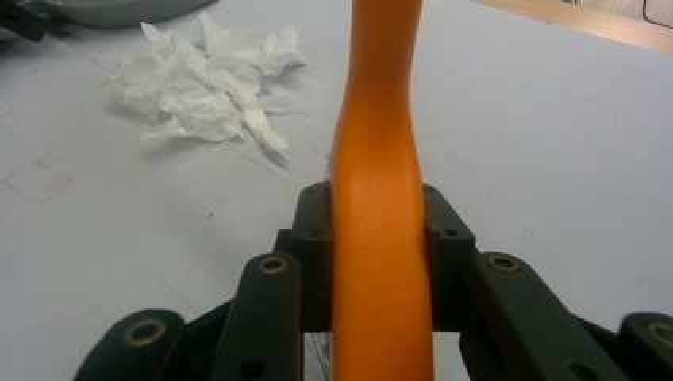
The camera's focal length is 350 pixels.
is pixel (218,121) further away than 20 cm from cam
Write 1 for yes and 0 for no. 1
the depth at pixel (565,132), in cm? About 24.8 cm.
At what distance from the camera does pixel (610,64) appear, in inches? About 11.6 in.
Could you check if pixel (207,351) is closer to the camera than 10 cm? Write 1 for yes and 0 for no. 1
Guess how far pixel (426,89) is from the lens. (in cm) About 28.4 cm.
